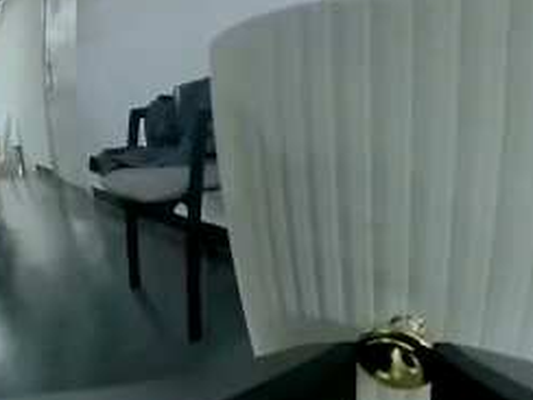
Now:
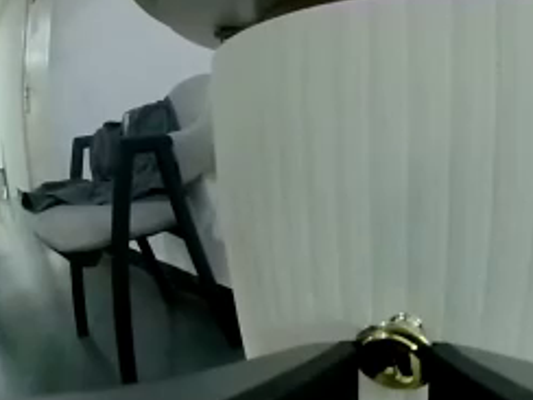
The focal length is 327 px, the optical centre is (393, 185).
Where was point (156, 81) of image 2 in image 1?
[197, 60]
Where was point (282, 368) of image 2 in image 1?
on the gripper
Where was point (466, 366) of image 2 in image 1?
on the gripper
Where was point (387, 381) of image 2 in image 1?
on the gripper
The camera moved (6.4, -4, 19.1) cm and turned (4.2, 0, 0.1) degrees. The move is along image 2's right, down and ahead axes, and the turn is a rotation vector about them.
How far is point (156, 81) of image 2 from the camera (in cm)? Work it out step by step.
In image 1: (197, 60)
Lens distortion: too large to triangulate
Depth ~ 100.9 cm
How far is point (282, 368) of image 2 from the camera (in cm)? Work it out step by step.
In image 1: it moves with the camera, so can't triangulate
Depth ~ 7.9 cm
